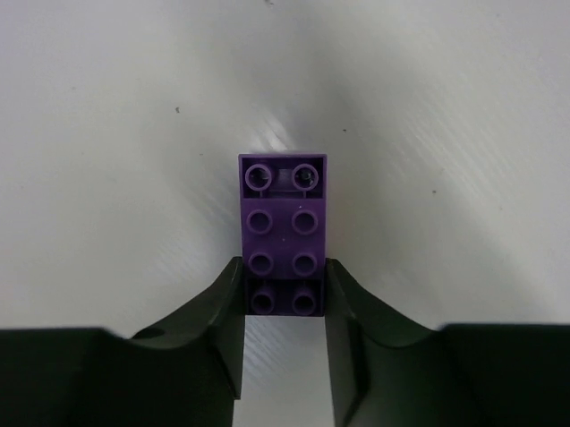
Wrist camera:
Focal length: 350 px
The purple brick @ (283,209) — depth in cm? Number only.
12.9
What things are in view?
A purple toy brick, black gripper fingers and a pale surface with small dark specks are in view.
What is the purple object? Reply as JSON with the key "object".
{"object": "toy building brick"}
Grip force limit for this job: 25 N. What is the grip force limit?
25 N
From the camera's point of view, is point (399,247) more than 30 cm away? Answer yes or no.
no
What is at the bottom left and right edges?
Those are the black fingers of a gripper.
